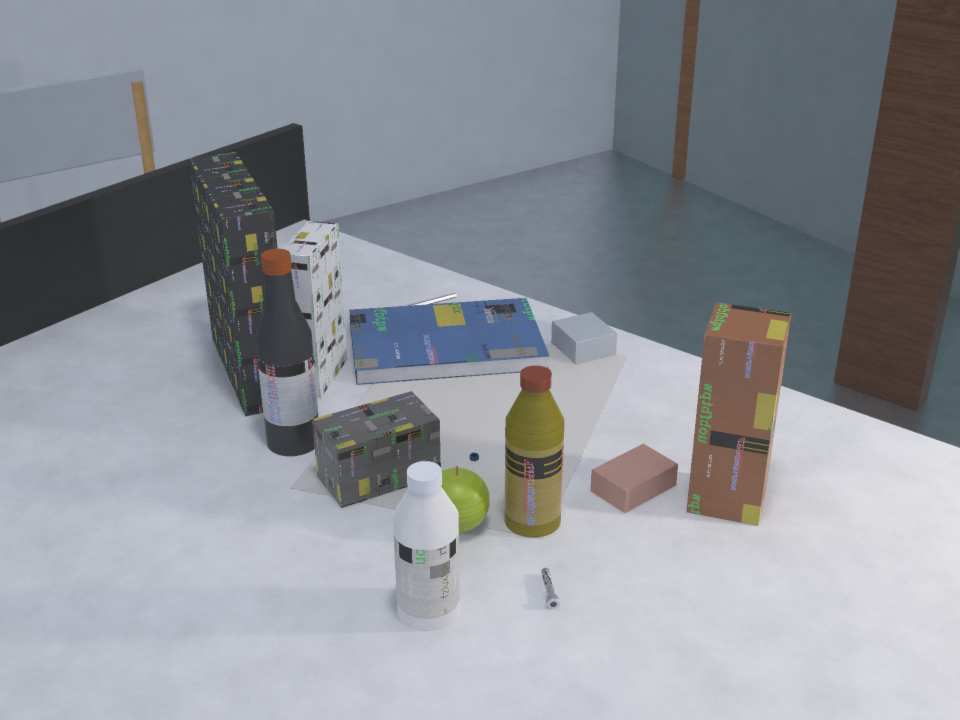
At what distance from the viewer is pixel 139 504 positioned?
48.84 inches

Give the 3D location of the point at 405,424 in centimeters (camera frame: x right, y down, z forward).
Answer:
(-7.7, 6.7, 123.4)

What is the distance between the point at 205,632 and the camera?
107.2cm

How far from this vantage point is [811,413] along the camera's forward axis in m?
1.391

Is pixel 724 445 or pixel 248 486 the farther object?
pixel 248 486

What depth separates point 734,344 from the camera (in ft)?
3.666

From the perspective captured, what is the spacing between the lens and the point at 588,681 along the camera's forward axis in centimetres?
101.8

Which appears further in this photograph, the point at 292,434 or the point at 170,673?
the point at 292,434

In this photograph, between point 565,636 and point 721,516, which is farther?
point 721,516

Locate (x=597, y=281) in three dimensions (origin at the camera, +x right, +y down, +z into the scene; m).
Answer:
(0.370, -0.247, 3.747)

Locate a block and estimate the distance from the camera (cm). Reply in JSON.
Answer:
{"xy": [634, 478], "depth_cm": 122.8}

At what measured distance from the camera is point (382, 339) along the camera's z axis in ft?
4.942

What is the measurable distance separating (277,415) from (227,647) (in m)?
0.307

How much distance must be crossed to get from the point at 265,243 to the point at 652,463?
0.480 metres

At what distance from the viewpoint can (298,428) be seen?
4.271 feet

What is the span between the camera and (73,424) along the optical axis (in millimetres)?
1376

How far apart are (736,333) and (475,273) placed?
106.37 inches

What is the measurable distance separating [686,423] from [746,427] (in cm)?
22.0
